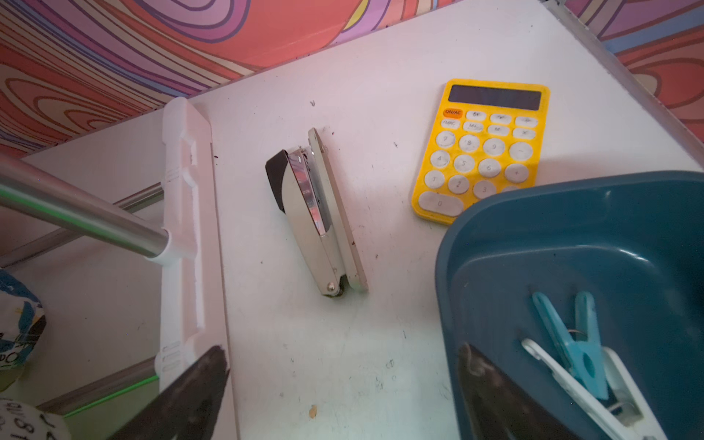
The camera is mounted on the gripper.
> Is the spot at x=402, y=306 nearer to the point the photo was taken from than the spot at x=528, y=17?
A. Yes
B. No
A.
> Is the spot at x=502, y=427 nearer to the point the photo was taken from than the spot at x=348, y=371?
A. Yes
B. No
A.
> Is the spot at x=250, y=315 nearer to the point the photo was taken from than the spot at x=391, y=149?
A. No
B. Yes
B.
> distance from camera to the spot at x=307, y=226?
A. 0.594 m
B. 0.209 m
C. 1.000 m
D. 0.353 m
B.
